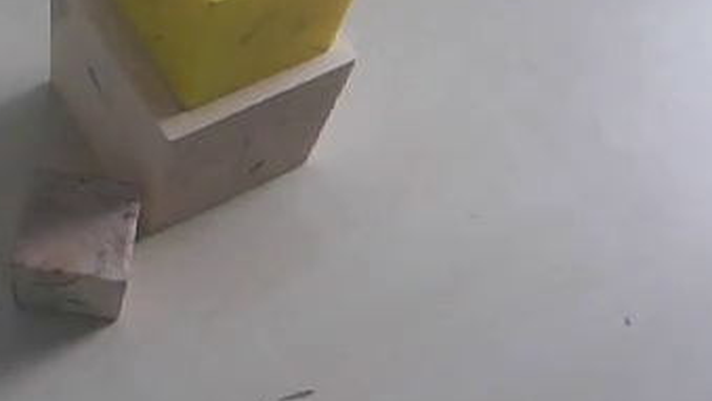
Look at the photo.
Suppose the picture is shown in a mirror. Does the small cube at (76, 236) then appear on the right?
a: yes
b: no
a
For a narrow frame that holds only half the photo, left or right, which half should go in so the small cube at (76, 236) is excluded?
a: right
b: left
a
